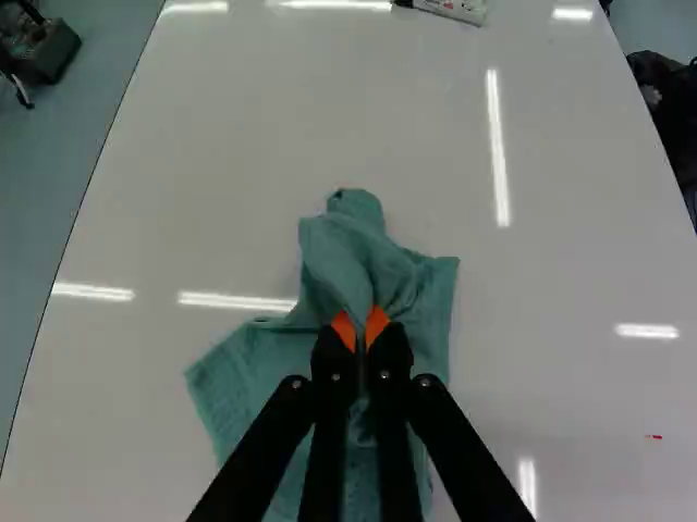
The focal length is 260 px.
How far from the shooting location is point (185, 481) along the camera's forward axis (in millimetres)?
180

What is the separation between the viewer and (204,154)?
261 millimetres

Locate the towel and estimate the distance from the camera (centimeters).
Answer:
(359, 261), 19.3 centimeters

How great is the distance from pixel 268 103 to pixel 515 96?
272 millimetres

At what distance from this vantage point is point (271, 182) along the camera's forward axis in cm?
25.2

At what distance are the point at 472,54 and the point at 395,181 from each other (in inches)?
7.87

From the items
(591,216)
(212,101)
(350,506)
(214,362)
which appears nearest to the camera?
(350,506)

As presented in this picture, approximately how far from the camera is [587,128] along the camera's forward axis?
0.886ft

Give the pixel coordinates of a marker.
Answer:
[447,10]

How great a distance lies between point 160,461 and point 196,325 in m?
0.099

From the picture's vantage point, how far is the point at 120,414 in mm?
193

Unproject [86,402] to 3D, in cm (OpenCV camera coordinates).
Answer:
(-21.4, 10.3, 19.5)

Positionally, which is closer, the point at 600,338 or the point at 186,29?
the point at 600,338

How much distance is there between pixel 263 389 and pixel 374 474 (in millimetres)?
95

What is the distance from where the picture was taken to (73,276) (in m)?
0.225

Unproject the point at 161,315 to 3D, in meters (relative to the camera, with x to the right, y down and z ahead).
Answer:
(-0.166, 0.037, 0.215)

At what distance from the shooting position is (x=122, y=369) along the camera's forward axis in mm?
202

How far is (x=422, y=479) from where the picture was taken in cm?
16.6

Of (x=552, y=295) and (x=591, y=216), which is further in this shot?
(x=591, y=216)
